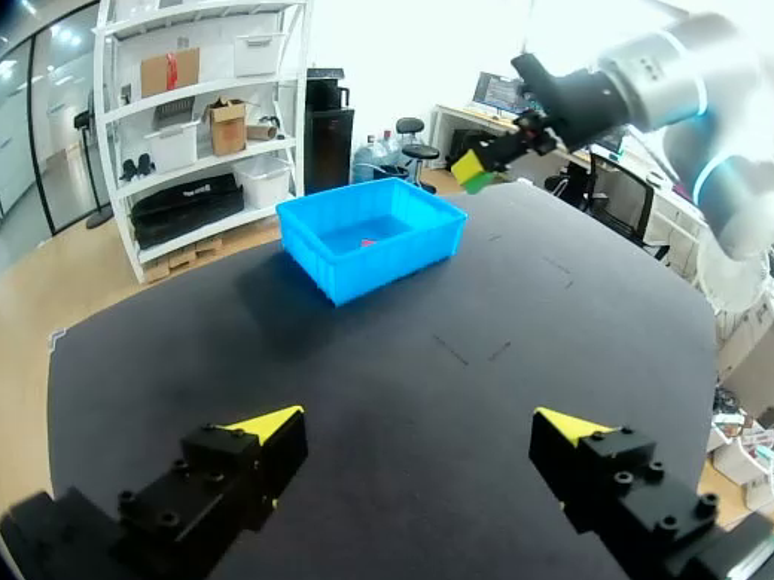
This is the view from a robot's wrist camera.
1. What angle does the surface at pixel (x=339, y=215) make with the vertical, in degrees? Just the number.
6
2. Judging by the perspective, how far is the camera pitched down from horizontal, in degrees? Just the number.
39
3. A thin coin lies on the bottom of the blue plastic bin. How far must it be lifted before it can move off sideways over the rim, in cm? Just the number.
6.7
